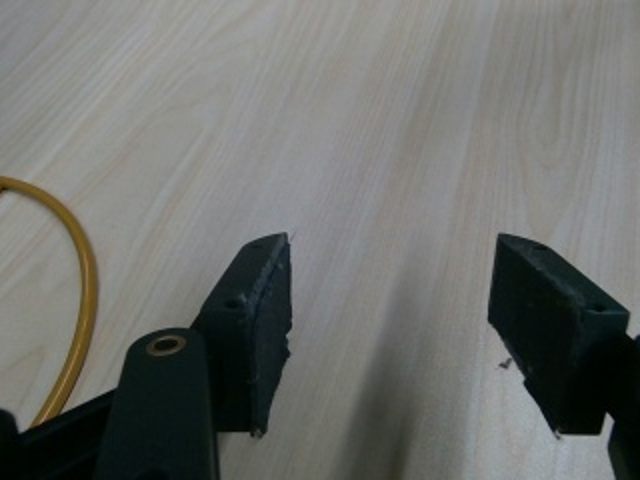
**How far away does the surface at (x=63, y=257) sit from the point where this was shot? In mm, please.**
roughly 185 millimeters

**Range to the surface at (x=211, y=263)? In mm, please.**
roughly 177 millimeters

**How far is the surface at (x=201, y=29) from where the picture was taken? In mm, please.**
roughly 256 millimeters

